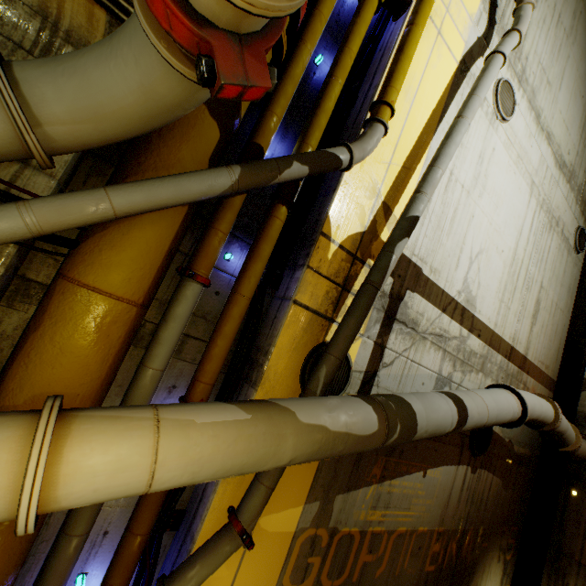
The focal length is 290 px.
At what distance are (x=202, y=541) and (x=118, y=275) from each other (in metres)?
2.91

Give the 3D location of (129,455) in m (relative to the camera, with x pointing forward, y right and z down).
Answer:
(1.59, -0.89, 0.88)

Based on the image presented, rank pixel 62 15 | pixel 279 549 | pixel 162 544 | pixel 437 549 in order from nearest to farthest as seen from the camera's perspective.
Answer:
pixel 62 15, pixel 162 544, pixel 279 549, pixel 437 549

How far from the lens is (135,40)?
1.52 metres

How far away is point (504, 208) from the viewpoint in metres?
6.25

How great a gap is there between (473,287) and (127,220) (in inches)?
235

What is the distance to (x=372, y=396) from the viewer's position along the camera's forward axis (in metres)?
2.91

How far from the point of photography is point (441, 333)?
525cm

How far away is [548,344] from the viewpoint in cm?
802

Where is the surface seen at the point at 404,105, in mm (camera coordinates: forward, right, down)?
(4375, 1661, -2796)

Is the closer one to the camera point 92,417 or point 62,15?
point 92,417

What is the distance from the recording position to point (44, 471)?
1.38 m

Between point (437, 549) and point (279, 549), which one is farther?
point (437, 549)

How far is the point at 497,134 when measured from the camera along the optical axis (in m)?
5.90

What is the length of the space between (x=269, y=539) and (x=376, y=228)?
424 cm

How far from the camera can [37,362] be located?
6.99ft

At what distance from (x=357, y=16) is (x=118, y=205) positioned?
4.10 m

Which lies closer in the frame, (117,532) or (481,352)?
(117,532)

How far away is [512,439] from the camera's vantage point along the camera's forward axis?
23.4 ft

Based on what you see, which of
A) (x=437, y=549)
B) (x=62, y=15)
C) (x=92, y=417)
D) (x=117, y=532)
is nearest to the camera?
(x=92, y=417)

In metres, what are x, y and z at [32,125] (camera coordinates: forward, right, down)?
(1.69, -1.50, -0.96)

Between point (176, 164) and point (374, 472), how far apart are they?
193 inches

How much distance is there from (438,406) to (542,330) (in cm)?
673
